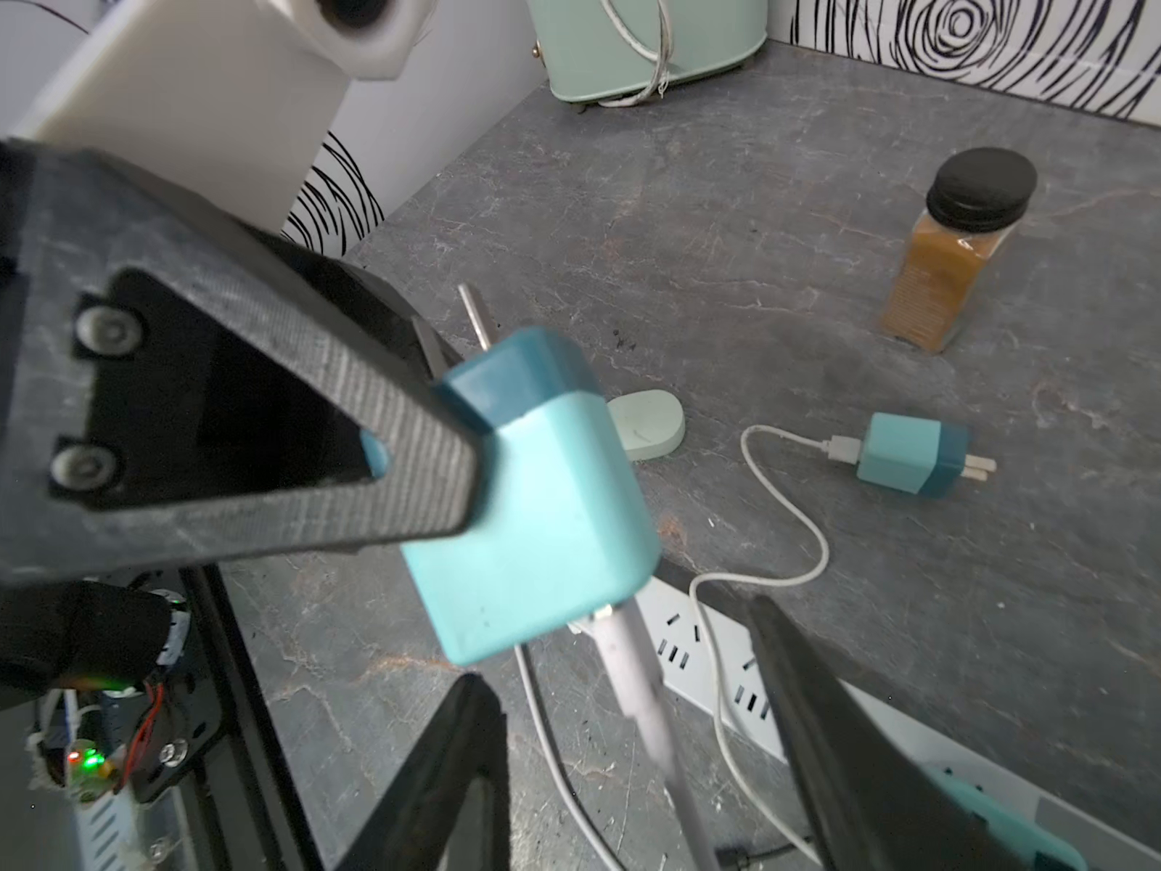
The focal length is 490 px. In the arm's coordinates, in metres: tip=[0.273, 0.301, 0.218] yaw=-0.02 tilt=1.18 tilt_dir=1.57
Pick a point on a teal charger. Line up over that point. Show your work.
Teal charger: at (530, 520)
Going straight down, the gripper lands at: (633, 820)
Gap right in the picture ~ -0.014 m
Gap up in the picture ~ 0.022 m
Picture right, in the arm's axes = (cos(yaw), sin(yaw)) = (cos(-0.02), sin(-0.02)) = (1.000, -0.020)
Picture up, in the arm's axes = (-sin(yaw), cos(yaw)) = (0.020, 1.000)
Move = gap right * picture right + gap up * picture up = -0.014 * (1.000, -0.020) + 0.022 * (0.020, 1.000) = (-0.014, 0.022) m
Target = tip + move = (0.273, 0.301) + (-0.014, 0.022) = (0.259, 0.323) m
Length of the move = sqrt((-0.014)**2 + 0.022**2) = 0.026 m
Lined up already (within 0.02 m)? 0.026 >= 0.02, so no
